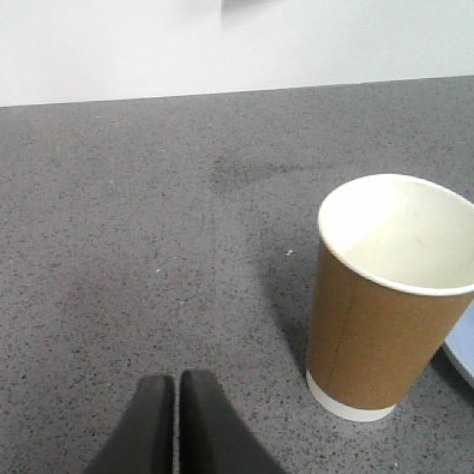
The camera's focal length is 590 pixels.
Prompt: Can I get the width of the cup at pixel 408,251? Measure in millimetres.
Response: About 78 millimetres across.

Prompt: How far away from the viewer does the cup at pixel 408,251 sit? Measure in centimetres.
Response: I'd say 33.7 centimetres.

